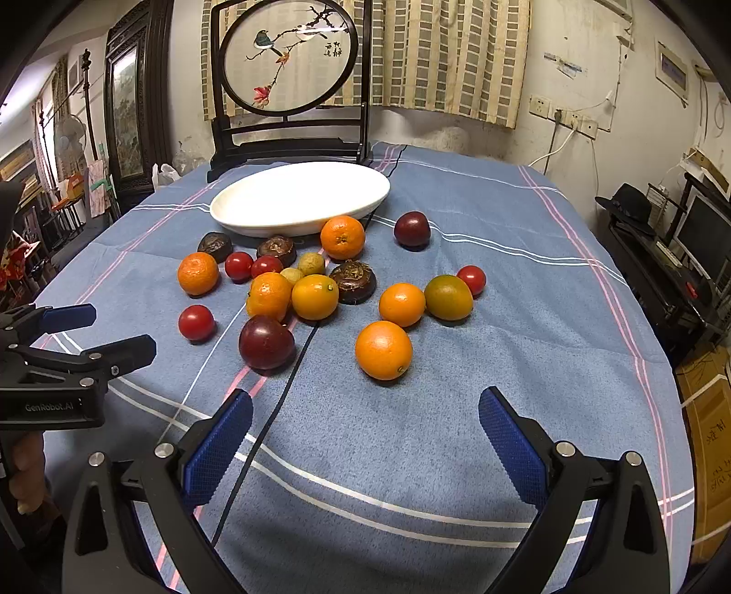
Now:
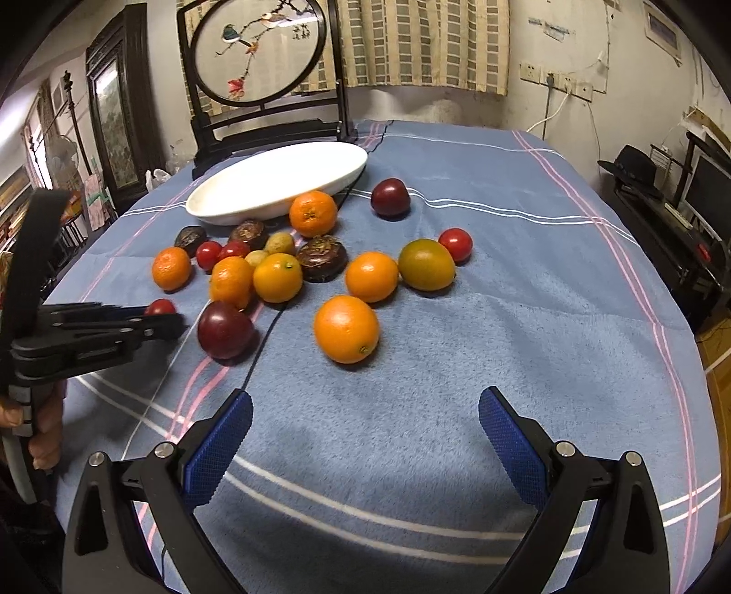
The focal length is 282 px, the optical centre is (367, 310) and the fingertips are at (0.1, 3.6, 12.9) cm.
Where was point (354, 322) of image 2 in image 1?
[395, 345]
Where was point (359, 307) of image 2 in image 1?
[398, 332]
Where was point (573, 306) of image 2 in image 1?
[567, 340]
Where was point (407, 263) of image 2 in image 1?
[434, 296]
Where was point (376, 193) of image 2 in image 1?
[400, 223]
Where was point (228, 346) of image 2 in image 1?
[272, 358]
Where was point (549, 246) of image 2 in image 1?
[549, 284]
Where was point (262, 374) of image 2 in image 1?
[303, 386]
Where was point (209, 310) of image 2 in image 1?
[253, 323]
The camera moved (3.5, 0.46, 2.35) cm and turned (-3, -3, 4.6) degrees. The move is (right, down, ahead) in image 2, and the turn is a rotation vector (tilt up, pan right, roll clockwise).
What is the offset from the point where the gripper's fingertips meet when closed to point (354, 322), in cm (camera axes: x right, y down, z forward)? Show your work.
Same point in image 1: (395, 345)
Lens distortion: small
Corrected for the turn = (395, 345) rotated by (3, 3, -4.6) degrees = (412, 327)
Parallax in x = 412 - 354 = 58 px
Pixels from centre = 412 - 367 = 45 px
Depth = (focal length * move right - pixels from centre * move ahead) / parallax = (282 * 3.5 - 45 * 2.35) / 58 = (987 - 105.75) / 58 = 881.25 / 58 = 15.2 cm
Right of the camera = (x - centre x) * depth / focal length = (354 - 367) * 15.2 / 282 = -0.7 cm
Down from the camera = (y - centre y) * depth / focal length = (322 - 310) * 15.2 / 282 = 0.6 cm
Offset = (right, down, depth) - fingertips = (-0.7, 0.6, 15.2) - (0.1, 3.6, 12.9) = (-0.8, -3.0, 2.3) cm
Would closing now pinch that exact spot? no
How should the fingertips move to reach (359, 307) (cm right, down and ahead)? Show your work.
Same point in image 1: (398, 332)
Lens distortion: small
Corrected for the turn = (398, 332) rotated by (3, 3, -4.6) degrees = (414, 314)
Parallax in x = 414 - 359 = 55 px
Pixels from centre = 414 - 367 = 47 px
Depth = (focal length * move right - pixels from centre * move ahead) / parallax = (282 * 3.5 - 47 * 2.35) / 55 = (987 - 110.45) / 55 = 876.55 / 55 = 15.9 cm
Right of the camera = (x - centre x) * depth / focal length = (359 - 367) * 15.9 / 282 = -0.5 cm
Down from the camera = (y - centre y) * depth / focal length = (307 - 310) * 15.9 / 282 = -0.2 cm
Offset = (right, down, depth) - fingertips = (-0.5, -0.2, 15.9) - (0.1, 3.6, 12.9) = (-0.6, -3.8, 3.0) cm
Would closing now pinch that exact spot? no
